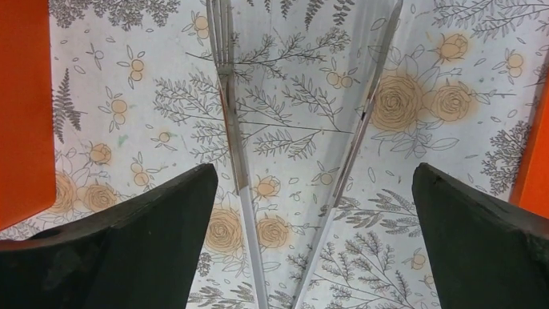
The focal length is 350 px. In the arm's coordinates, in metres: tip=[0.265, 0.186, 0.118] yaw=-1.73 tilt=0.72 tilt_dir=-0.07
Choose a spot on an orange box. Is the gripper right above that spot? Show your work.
Orange box: pixel (13, 142)
Where the gripper would land: (326, 128)
Gap right in the picture ≈ -0.223 m
Gap up in the picture ≈ -0.005 m
Picture right, in the arm's axes = (cos(yaw), sin(yaw)) = (cos(-1.73), sin(-1.73)) = (-0.159, -0.987)
Picture up, in the arm's axes = (-sin(yaw), cos(yaw)) = (0.987, -0.159)
Move = gap right · picture right + gap up · picture up = -0.223 · (-0.159, -0.987) + (-0.005) · (0.987, -0.159) = (0.031, 0.221) m
Target = tip + move = (0.265, 0.186) + (0.031, 0.221) = (0.296, 0.407) m
Distance to move = √(0.031² + 0.221²) = 0.223 m
Lined up (within 0.02 m)? 0.223 ≥ 0.02, so no
